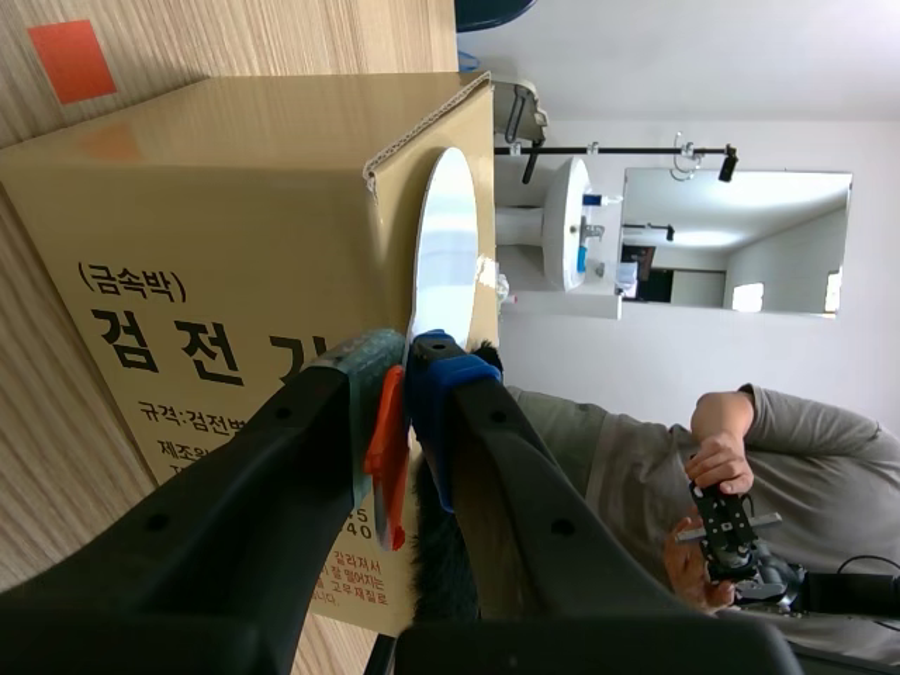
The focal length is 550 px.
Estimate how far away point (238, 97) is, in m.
0.17
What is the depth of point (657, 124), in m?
2.29
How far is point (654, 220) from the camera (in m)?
2.65
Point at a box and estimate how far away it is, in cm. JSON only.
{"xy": [222, 225], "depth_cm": 11.6}
